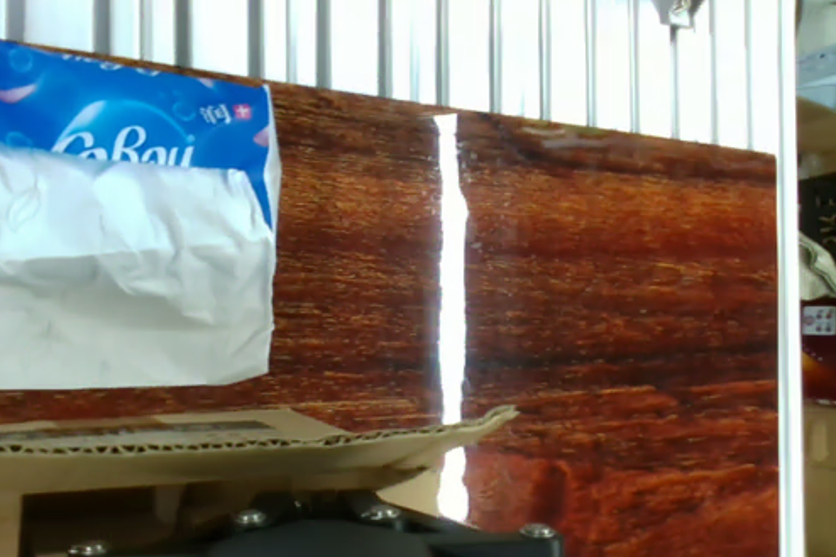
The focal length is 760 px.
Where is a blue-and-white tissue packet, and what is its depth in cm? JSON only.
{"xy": [109, 166], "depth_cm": 32.8}
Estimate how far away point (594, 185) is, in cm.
51.8
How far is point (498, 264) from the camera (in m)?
0.482
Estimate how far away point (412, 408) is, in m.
0.453
